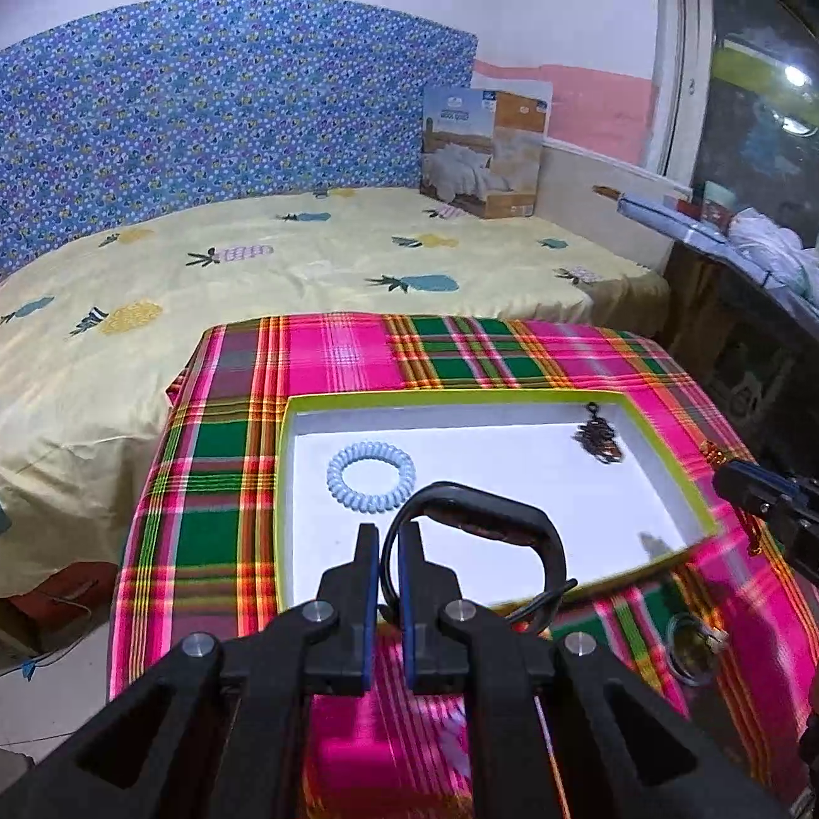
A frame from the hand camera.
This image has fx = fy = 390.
Which side of the frame, right or left, is free of the cloth @ (196, 568)?
=> Right.
Nudging the cloth @ (196, 568) so it sits nearer the image's vertical centre line means moving it which way, left or right?
=> Right.
